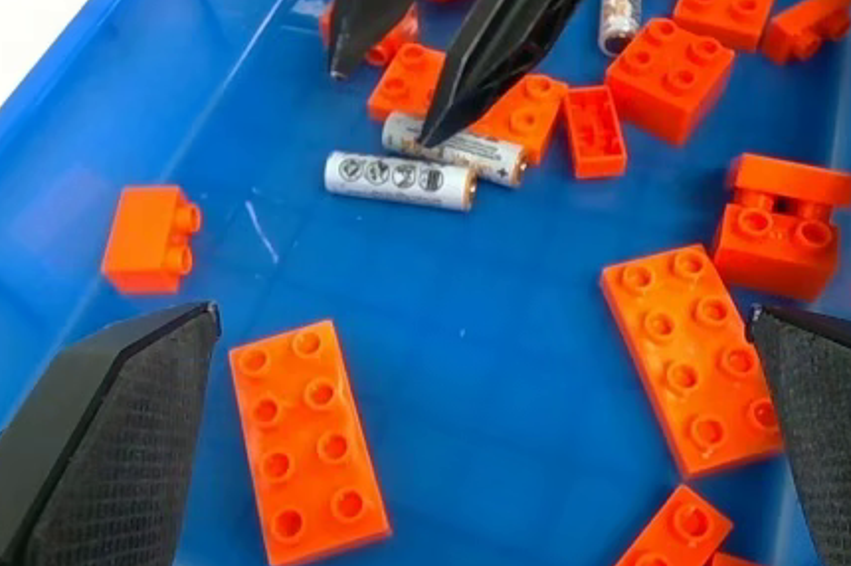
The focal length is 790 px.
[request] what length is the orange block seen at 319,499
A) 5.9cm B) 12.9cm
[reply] A
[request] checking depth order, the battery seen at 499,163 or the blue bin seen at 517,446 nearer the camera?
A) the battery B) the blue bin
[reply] B
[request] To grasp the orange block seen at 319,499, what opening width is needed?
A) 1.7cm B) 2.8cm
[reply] B
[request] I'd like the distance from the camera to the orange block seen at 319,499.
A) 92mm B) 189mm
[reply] B
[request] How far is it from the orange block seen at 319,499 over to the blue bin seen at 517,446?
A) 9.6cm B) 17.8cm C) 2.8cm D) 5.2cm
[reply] D
